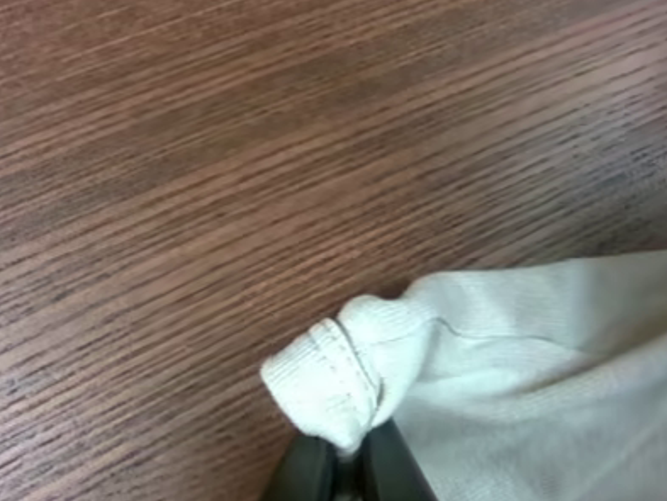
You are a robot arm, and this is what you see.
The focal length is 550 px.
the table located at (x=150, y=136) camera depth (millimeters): 116
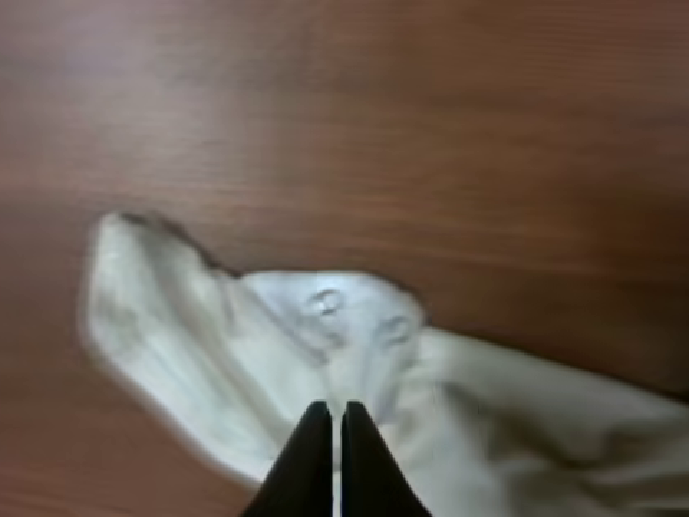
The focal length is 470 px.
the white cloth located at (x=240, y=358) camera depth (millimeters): 178
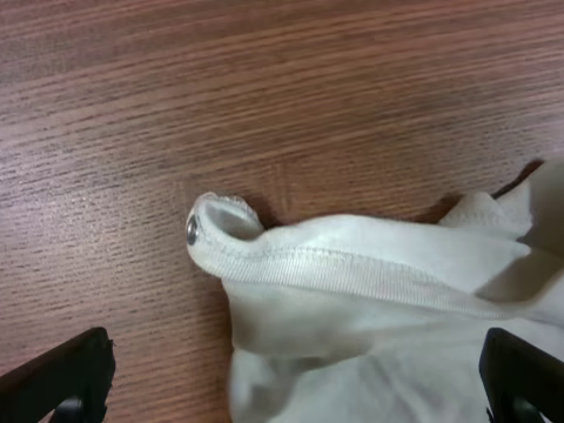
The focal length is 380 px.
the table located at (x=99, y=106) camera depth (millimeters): 141
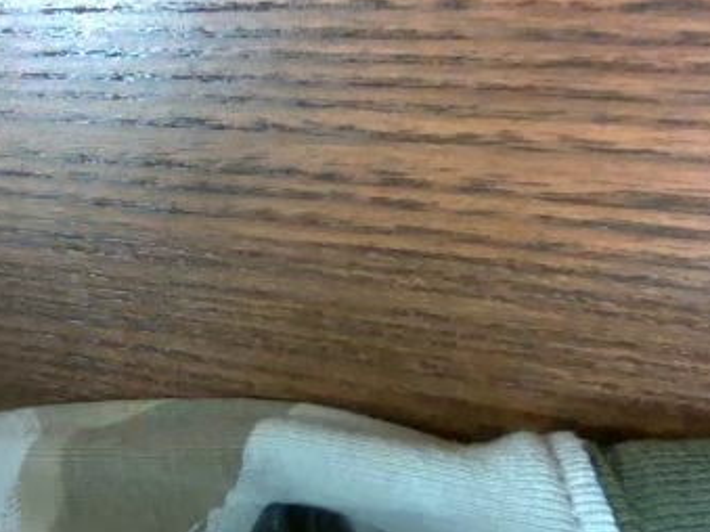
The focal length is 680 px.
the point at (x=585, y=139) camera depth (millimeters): 74
